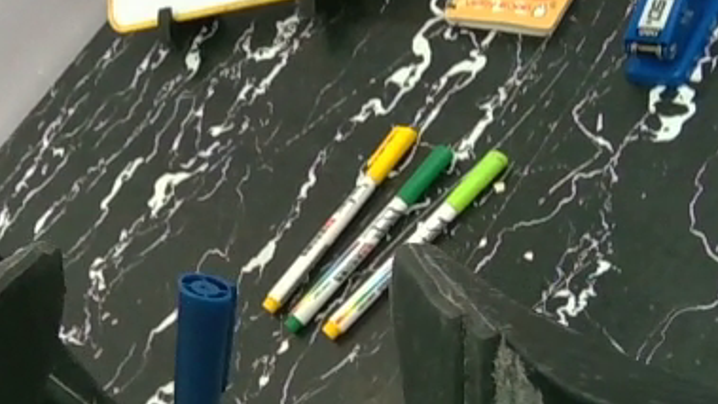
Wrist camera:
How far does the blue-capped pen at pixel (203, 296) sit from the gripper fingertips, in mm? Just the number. 15
